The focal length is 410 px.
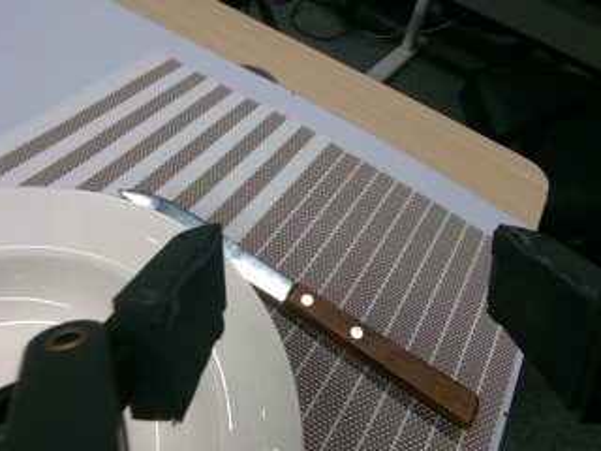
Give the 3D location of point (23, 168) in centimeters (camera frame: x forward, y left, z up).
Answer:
(22.7, 14.9, 3.1)

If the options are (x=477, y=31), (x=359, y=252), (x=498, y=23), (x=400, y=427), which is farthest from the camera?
(x=477, y=31)

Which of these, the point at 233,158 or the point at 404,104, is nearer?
the point at 233,158

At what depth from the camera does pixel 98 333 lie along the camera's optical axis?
6.7 centimetres

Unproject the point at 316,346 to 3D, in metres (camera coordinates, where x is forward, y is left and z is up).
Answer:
(0.192, -0.008, -0.057)

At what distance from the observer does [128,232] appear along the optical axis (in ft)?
0.572

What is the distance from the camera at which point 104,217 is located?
0.177 m

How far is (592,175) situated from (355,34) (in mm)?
1149

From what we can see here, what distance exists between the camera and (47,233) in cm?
17.4

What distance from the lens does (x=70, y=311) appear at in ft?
0.564

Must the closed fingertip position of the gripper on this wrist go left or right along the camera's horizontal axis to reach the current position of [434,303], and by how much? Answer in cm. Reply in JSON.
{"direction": "right", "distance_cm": 5.7}

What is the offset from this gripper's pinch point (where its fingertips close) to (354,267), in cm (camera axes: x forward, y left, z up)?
(10.7, -1.4, -1.4)

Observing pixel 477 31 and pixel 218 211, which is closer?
pixel 218 211

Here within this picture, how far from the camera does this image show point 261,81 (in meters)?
0.297

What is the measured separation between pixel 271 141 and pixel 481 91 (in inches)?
25.27

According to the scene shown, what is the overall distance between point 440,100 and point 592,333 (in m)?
1.464

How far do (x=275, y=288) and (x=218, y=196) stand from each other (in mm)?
67

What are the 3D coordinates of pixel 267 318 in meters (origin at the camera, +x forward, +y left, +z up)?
(0.159, 0.013, -0.036)

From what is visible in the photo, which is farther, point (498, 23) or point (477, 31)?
point (477, 31)

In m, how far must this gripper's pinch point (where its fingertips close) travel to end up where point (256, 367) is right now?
0.065

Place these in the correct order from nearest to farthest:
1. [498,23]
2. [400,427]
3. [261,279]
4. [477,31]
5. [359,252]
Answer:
[400,427]
[261,279]
[359,252]
[498,23]
[477,31]

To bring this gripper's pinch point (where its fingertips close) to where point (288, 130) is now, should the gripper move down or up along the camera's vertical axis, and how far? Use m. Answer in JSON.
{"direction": "up", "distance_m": 0.071}

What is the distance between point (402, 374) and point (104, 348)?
0.146m

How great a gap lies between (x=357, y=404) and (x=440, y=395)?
0.120ft

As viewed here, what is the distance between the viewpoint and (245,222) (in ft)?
0.738

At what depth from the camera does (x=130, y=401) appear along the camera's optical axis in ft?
0.224

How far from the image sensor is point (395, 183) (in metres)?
0.257
